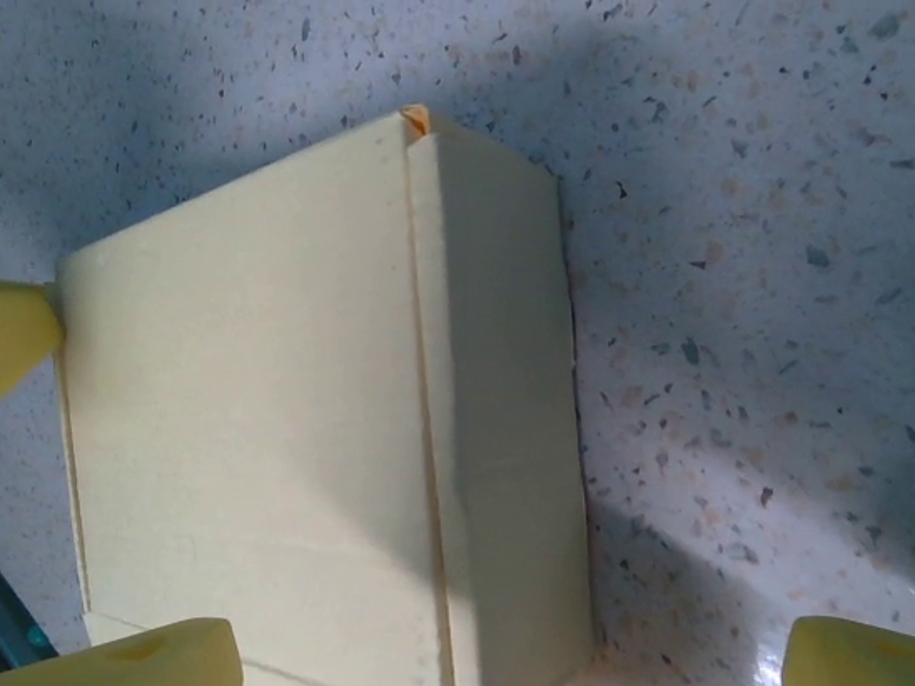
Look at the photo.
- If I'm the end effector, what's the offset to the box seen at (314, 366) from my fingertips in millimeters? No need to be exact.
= left: 35 / up: 26 / forward: 42
